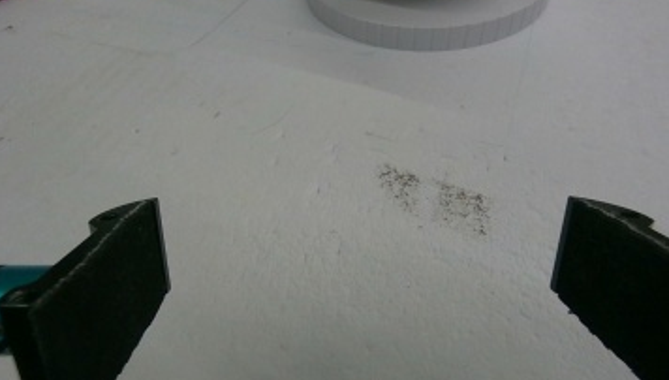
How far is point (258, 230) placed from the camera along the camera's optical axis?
175mm

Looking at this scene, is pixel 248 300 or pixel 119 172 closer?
pixel 248 300

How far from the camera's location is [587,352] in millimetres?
138

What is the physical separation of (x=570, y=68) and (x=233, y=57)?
197 mm

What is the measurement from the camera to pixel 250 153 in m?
0.204

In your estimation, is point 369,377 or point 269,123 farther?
point 269,123

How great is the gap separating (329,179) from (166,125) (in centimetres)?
10.1

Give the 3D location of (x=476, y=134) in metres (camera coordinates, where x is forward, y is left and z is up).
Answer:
(0.204, -0.069, 0.027)

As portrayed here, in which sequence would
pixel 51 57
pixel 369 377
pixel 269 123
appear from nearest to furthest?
pixel 369 377 → pixel 269 123 → pixel 51 57

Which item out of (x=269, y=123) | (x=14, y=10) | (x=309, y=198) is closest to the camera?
(x=309, y=198)

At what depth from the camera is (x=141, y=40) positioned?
280mm

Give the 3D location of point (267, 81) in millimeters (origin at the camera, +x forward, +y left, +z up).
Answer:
(241, 40, 64)

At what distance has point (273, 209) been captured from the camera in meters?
0.181

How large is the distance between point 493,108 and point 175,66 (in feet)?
0.628

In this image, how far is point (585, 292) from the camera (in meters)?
0.089

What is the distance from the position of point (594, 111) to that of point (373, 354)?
166 mm

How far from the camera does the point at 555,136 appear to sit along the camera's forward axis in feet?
0.658

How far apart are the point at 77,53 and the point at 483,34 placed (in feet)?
0.878

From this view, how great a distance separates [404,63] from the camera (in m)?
0.244

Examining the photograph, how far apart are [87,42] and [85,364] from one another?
29.3 centimetres

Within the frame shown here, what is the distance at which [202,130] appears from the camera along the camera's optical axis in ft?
0.712

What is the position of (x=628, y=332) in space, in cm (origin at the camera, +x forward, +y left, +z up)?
(7.9, -5.5, -2.7)
